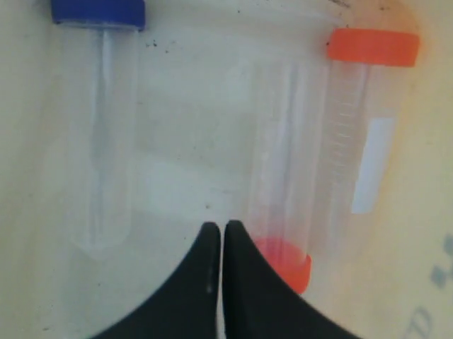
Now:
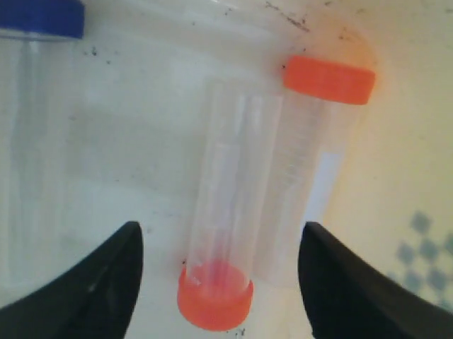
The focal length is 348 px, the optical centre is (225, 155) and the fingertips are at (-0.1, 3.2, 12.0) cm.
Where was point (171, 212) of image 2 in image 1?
[227, 188]
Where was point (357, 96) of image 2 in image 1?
[403, 58]
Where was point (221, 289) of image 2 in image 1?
[279, 264]
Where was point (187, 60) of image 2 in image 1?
[235, 45]
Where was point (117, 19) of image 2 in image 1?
[173, 13]
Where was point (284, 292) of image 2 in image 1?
[343, 266]
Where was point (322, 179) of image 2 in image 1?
[374, 145]
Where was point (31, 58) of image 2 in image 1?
[105, 46]
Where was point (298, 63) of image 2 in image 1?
[340, 34]
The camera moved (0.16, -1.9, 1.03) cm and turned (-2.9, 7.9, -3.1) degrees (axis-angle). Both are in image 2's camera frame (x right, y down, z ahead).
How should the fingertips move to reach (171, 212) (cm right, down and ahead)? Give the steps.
Same point in image 1: (227, 188)
Lens distortion: small
With the camera's turn undone = (227, 188) rotated by (2.9, -7.9, 3.1) degrees = (178, 169)
Shift in y = 169 − 212 = -43 px
Pixels from centre = 169 − 155 = 14 px
Depth = (focal length × move down − pixels from centre × move ahead) / shift = (348 × (-1.9) − 14 × 1.03) / (-43) = (-661.2 − 14.42) / (-43) = -675.62 / (-43) = 15.7 cm
Right of the camera = (x − centre x) × depth / focal length = (171 − 225) × 15.7 / 348 = -2.4 cm
Down from the camera = (y − centre y) × depth / focal length = (212 − 155) × 15.7 / 348 = 2.6 cm
From the fingertips = (right, down, depth) − fingertips = (-2.4, 2.6, 15.7) − (-0.1, 3.2, 12.0) = (-2.3, -0.6, 3.7) cm
If I closed now, would that point be between the fingertips? no
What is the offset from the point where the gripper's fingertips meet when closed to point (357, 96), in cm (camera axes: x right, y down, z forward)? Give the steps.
Same point in image 1: (403, 58)
Lens distortion: small
With the camera's turn undone = (403, 58) rotated by (2.9, -7.9, 3.1) degrees = (353, 53)
Shift in y = 53 − 96 = -43 px
Pixels from centre = 53 − 155 = -102 px
Depth = (focal length × move down − pixels from centre × move ahead) / shift = (348 × (-1.9) − (-102) × 1.03) / (-43) = (-661.2 − (-105.06)) / (-43) = -556.14 / (-43) = 12.9 cm
Right of the camera = (x − centre x) × depth / focal length = (357 − 225) × 12.9 / 348 = 4.9 cm
Down from the camera = (y − centre y) × depth / focal length = (96 − 155) × 12.9 / 348 = -2.2 cm
From the fingertips = (right, down, depth) − fingertips = (4.9, -2.2, 12.9) − (-0.1, 3.2, 12.0) = (5.0, -5.4, 0.9) cm
If I closed now, would that point be between the fingertips? no
